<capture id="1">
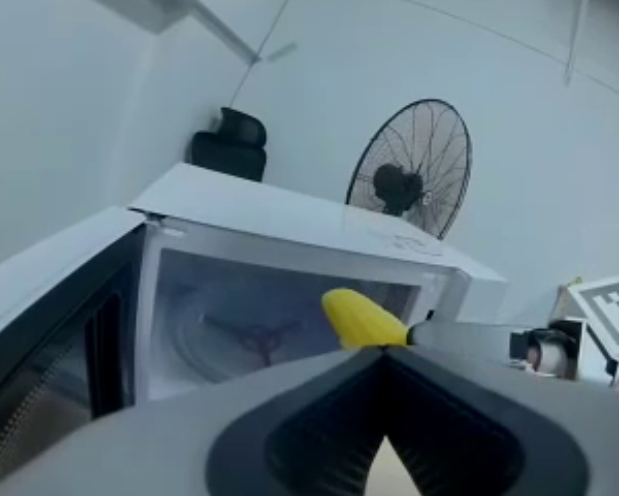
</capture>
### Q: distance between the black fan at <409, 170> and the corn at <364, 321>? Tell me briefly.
Straight line: 42.0 inches.

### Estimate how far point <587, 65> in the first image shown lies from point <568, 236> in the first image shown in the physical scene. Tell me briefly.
Just about 45.4 inches.

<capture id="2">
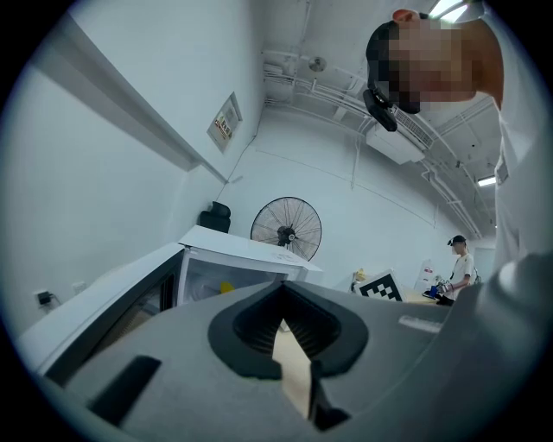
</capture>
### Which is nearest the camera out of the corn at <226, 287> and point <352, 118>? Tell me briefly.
Going with the corn at <226, 287>.

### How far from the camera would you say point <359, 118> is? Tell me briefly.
About 70.5 inches.

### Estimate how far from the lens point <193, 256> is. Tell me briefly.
10.1 inches or so.

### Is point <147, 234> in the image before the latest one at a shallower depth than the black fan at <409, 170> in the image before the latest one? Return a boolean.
true

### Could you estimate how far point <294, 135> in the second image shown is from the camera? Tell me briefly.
It's about 75.4 inches away.

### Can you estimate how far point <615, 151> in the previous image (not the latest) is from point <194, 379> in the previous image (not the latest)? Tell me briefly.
They're about 96.0 inches apart.

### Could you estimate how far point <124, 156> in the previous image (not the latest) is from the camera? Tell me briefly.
The camera is 45.2 inches from point <124, 156> in the previous image (not the latest).

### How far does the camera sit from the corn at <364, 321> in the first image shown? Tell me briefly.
The camera is 9.1 inches from the corn at <364, 321> in the first image shown.

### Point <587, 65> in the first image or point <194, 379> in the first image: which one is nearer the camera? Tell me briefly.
Point <194, 379> in the first image.

